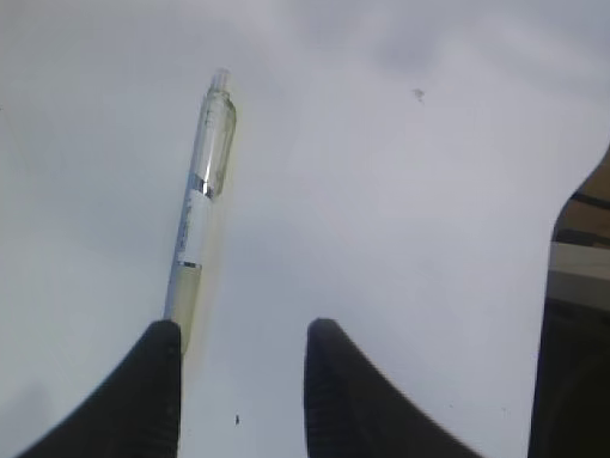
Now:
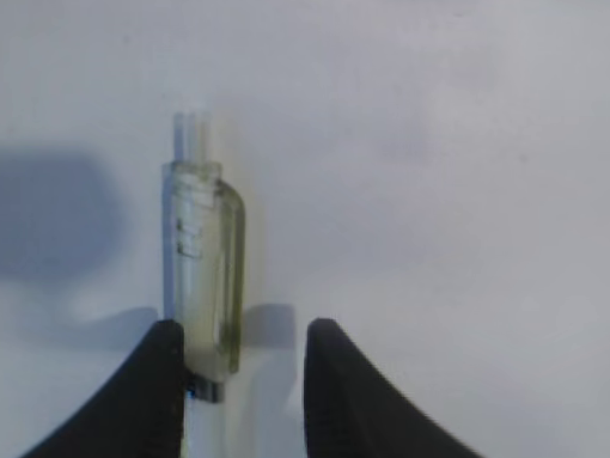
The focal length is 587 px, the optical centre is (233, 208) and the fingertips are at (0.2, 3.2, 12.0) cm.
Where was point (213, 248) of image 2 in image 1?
[221, 126]
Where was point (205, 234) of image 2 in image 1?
[218, 118]
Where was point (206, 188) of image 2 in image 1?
[222, 99]
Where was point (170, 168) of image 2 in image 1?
[207, 92]
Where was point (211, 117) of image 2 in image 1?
[229, 74]
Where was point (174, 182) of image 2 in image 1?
[209, 95]
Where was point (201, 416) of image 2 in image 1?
[201, 200]
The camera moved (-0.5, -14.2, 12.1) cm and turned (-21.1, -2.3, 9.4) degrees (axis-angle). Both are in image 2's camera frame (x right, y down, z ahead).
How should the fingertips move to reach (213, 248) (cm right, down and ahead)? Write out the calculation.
Match in image 1: (221, 126)
Lens distortion: small
Corrected for the turn = (221, 126) rotated by (21.1, 2.3, -9.4) degrees = (210, -115)
Shift in y = -115 - 248 = -363 px
Pixels from centre = -115 - 208 = -323 px
Depth = (focal length × move down - pixels from centre × move ahead) / shift = (587 × (-14.2) - (-323) × 12.1) / (-363) = (-8335.4 - (-3908.3)) / (-363) = -4427.1 / (-363) = 12.2 cm
Right of the camera = (x - centre x) × depth / focal length = (213 - 233) × 12.2 / 587 = -0.4 cm
Down from the camera = (y - centre y) × depth / focal length = (248 - 208) × 12.2 / 587 = 0.8 cm
From the fingertips = (right, down, depth) - fingertips = (-0.4, 0.8, 12.2) - (0.2, 3.2, 12.0) = (-0.6, -2.4, 0.2) cm
Between the fingers? no
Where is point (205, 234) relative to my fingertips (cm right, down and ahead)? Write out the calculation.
Match in image 1: (218, 118)
Lens distortion: small
Corrected for the turn = (218, 118) rotated by (21.1, 2.3, -9.4) degrees = (205, -125)
Shift in y = -125 - 234 = -359 px
Pixels from centre = -125 - 208 = -333 px
Depth = (focal length × move down - pixels from centre × move ahead) / shift = (587 × (-14.2) - (-333) × 12.1) / (-359) = (-8335.4 - (-4029.3)) / (-359) = -4306.1 / (-359) = 12.0 cm
Right of the camera = (x - centre x) × depth / focal length = (205 - 233) × 12.0 / 587 = -0.6 cm
Down from the camera = (y - centre y) × depth / focal length = (234 - 208) × 12.0 / 587 = 0.5 cm
From the fingertips = (right, down, depth) - fingertips = (-0.6, 0.5, 12.0) - (0.2, 3.2, 12.0) = (-0.8, -2.7, 0.0) cm
Between the fingers? no
